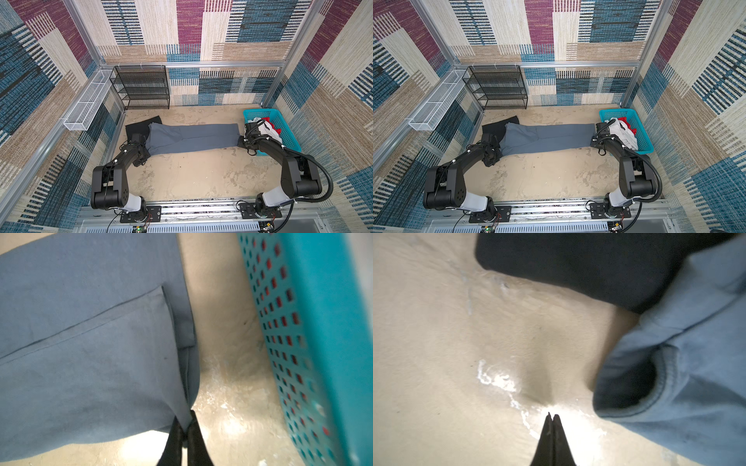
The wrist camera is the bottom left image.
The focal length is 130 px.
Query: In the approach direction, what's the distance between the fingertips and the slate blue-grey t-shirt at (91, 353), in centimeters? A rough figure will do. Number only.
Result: 6
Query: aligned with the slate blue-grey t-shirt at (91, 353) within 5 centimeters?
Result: nope
